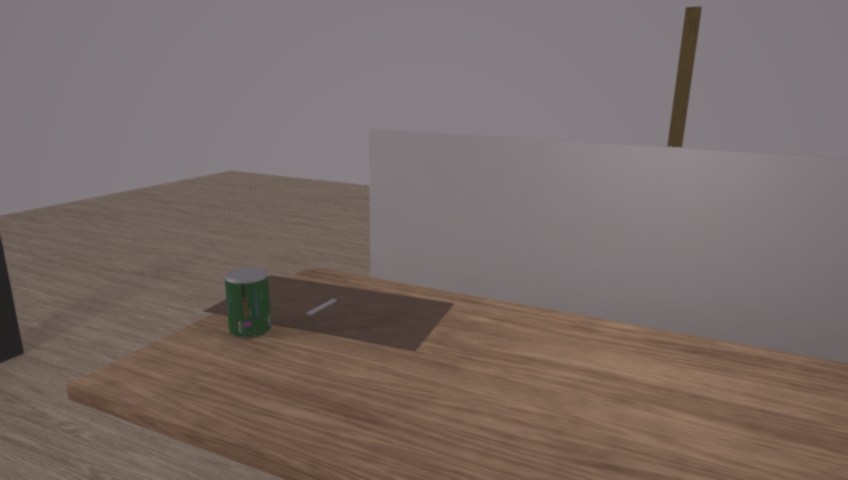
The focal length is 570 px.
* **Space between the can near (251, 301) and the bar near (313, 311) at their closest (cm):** 7.7 cm
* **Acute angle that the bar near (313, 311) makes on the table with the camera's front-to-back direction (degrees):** 28°
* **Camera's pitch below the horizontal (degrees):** 16°
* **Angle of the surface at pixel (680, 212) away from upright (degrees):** 0°
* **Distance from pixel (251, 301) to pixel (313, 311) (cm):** 15.5 cm
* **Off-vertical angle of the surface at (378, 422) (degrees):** 90°
